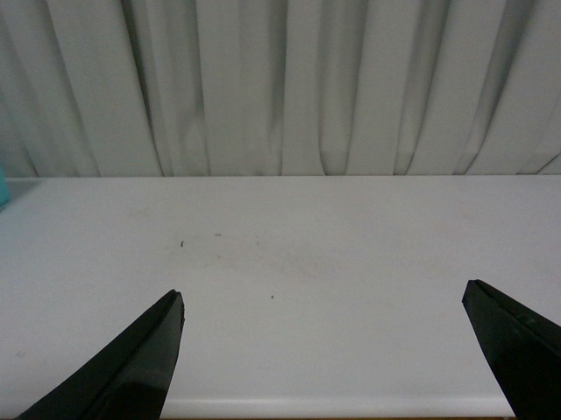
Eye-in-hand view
I need to know if pixel (370,332) is closer than 80cm to the camera. Write 1 for yes and 0 for no.
1

Taking depth into account, what's the distance between pixel (53,182) and pixel (160,108) (cm)? Just the number.
33.9

Find the real distance, not the image one, between pixel (507,94) and pixel (489,321). (in cm) Just the number.
65.5

What is the distance between the camera and pixel (507,94) (cm)? Just the number.
59.8

